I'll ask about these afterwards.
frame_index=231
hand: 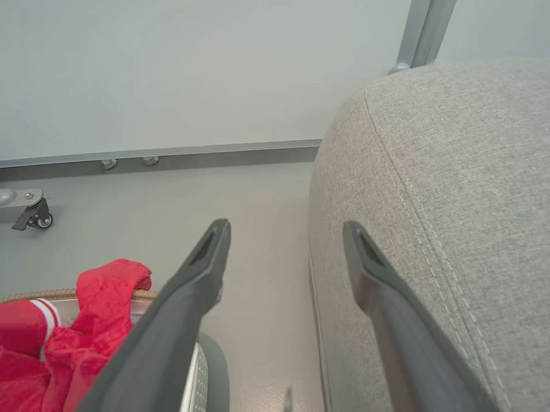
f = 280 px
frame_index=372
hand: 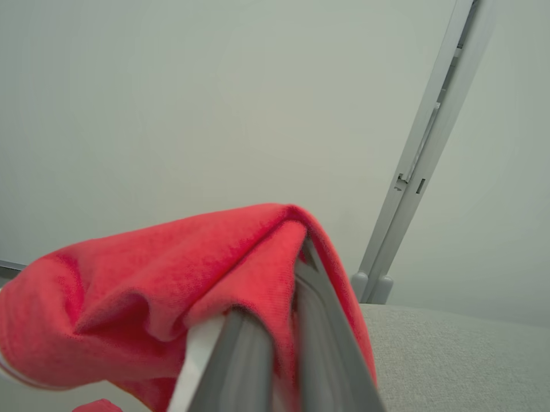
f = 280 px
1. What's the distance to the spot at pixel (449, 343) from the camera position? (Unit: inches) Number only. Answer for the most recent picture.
15
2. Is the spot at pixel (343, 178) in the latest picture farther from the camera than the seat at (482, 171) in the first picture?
yes
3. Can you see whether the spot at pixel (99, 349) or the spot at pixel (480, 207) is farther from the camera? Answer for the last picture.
spot at pixel (480, 207)
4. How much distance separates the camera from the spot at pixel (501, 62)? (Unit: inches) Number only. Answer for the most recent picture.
20
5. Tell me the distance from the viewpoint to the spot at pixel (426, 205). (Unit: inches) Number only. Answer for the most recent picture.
25
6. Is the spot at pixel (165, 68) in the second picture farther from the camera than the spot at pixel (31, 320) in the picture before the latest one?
yes
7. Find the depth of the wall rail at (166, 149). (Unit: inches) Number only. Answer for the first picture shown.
25
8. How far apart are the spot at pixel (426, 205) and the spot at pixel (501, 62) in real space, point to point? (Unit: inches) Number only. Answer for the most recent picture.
12
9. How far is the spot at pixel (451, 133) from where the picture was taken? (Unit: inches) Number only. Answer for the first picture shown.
7
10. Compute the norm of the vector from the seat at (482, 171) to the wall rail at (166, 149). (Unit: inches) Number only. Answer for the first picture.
24
